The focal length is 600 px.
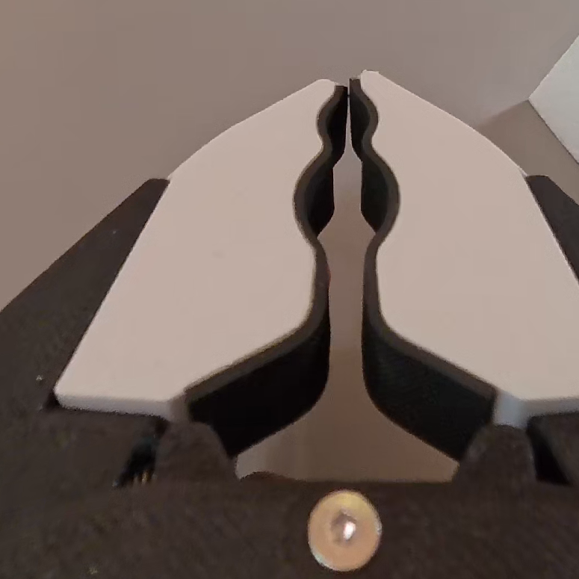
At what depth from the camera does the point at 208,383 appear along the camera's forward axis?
0.07 metres

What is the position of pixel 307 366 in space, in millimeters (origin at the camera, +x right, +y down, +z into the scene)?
(3, 8, 77)

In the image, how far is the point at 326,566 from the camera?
0.186 feet

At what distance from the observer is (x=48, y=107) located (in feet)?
0.70

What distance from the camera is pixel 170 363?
74 mm

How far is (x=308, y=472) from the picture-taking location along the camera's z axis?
0.609ft

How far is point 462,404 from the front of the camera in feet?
0.23

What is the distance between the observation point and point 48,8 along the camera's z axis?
0.760 ft

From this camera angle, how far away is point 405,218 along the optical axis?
0.281ft

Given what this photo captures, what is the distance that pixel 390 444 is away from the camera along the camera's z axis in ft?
0.63
